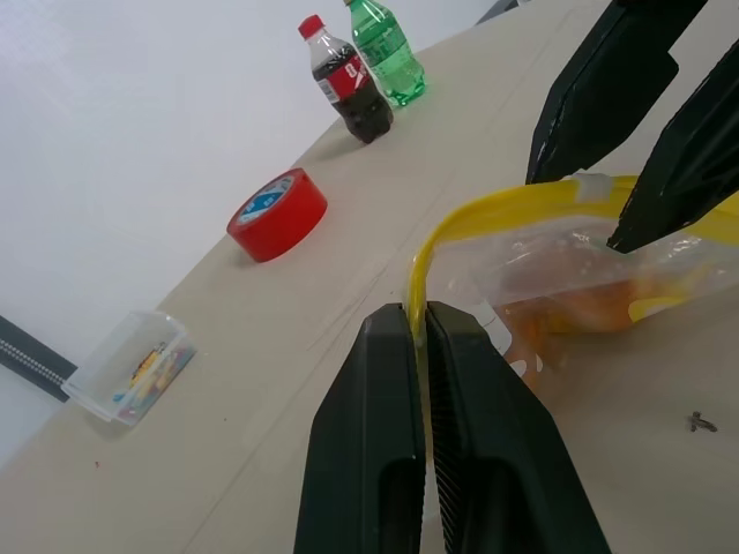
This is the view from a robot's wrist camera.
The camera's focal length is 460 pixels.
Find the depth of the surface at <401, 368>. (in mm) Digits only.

70

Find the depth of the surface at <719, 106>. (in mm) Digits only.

94

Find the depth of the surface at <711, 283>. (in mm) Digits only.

172

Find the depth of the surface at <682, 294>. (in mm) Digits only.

174

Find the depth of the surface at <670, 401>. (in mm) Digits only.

157

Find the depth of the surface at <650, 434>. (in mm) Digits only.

153

